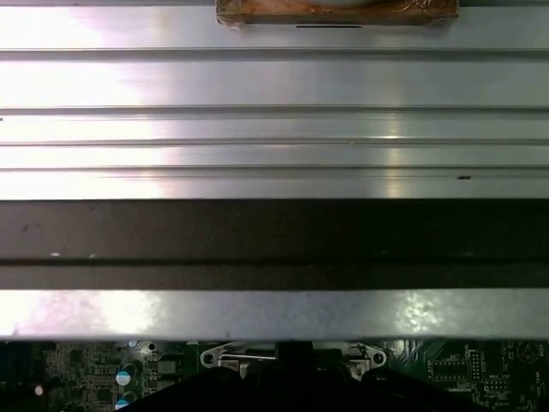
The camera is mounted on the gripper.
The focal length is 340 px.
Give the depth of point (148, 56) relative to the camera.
22.6 centimeters
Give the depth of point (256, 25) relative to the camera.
22.6 centimeters
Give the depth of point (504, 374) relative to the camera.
18.8 centimeters
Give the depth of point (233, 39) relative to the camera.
22.6 centimeters
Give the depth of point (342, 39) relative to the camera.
22.6 centimeters
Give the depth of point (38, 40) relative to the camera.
22.6 centimeters
